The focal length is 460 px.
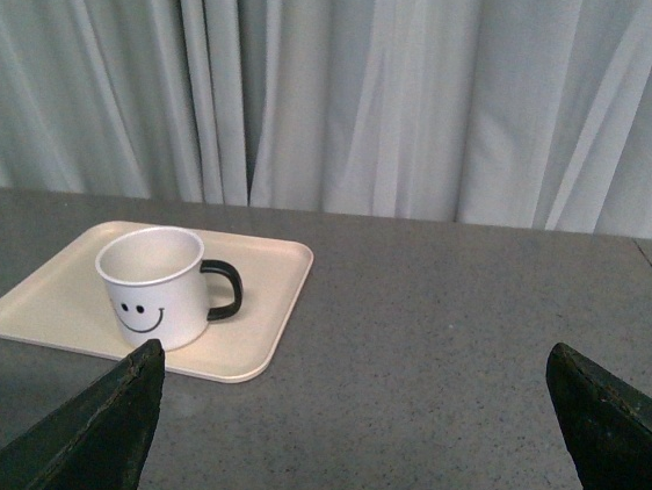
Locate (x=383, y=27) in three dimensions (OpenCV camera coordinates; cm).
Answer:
(6.2, -23.7, 50.5)

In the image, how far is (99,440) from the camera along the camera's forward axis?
72mm

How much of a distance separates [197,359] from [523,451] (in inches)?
11.17

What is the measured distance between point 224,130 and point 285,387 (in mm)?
387

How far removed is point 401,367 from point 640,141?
39.3 cm

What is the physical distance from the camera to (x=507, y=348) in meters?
0.439

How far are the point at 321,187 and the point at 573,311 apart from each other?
0.358 m

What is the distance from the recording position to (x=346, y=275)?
1.781ft

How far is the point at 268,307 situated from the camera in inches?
19.30

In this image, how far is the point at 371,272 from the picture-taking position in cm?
54.8

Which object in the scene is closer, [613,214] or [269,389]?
[269,389]

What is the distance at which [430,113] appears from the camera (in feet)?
1.934

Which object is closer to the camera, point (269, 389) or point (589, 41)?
point (269, 389)

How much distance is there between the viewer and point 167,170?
708 millimetres

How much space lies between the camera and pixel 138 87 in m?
0.648

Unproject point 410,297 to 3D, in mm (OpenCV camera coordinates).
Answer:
(92, 58, 505)

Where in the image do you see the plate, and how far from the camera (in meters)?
[45,304], 0.496 meters

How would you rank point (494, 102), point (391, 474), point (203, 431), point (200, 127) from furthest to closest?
1. point (200, 127)
2. point (494, 102)
3. point (203, 431)
4. point (391, 474)

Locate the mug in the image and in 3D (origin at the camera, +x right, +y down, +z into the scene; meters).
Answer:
(158,285), at (-0.140, 0.033, 0.381)
